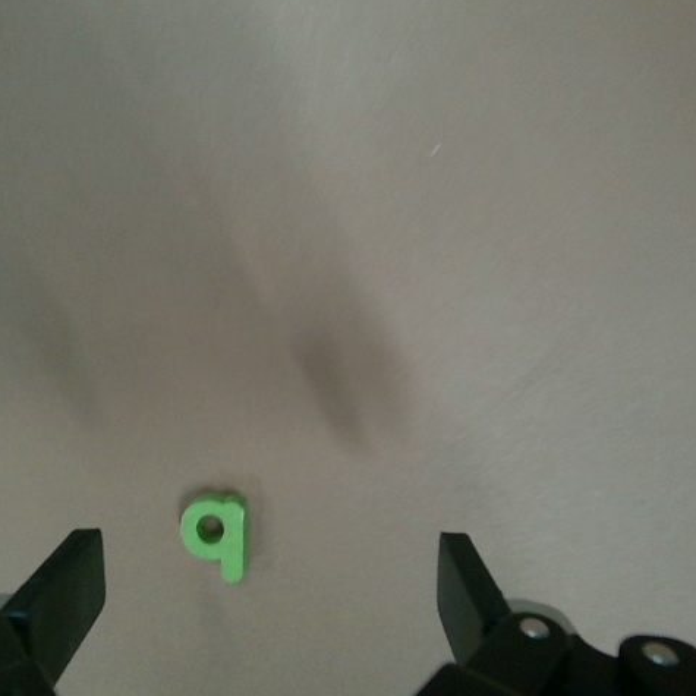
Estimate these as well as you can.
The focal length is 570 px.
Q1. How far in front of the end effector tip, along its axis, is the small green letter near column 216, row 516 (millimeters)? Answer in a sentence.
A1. Ignoring sideways offset, the small green letter near column 216, row 516 is ahead of the fingertips along the approach axis by 54 mm.

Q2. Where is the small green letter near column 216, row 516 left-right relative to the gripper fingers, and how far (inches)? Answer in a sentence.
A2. The left-right offset of the small green letter near column 216, row 516 with respect to the end effector is 1 in to the left.

